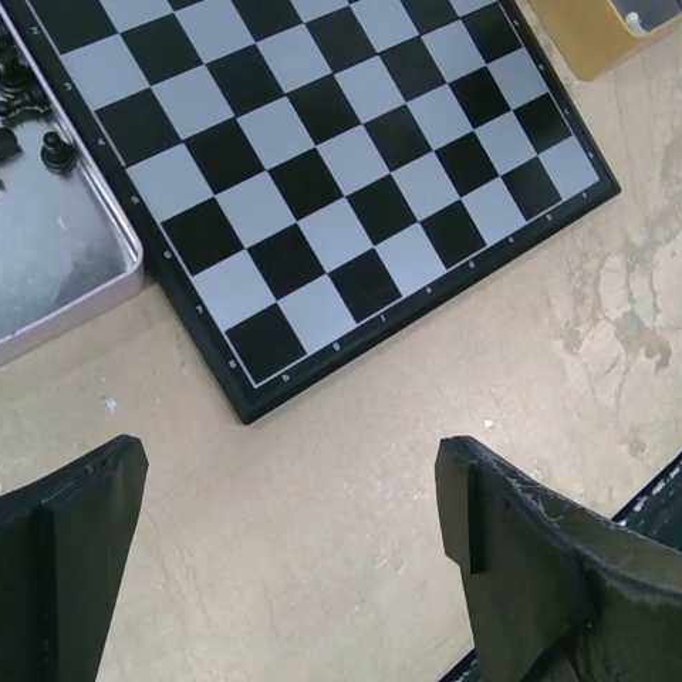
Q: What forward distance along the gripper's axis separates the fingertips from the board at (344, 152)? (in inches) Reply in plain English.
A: The approach-axis offset between the TCP and the board at (344, 152) is 8.9 inches.
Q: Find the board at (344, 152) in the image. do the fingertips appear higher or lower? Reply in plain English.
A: The fingertips are lower in the image.
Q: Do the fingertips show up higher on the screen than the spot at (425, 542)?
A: Yes.
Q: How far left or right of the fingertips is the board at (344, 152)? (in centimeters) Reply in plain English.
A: Compared with the fingertips, the board at (344, 152) sits off to the side by 1.6 centimeters right.
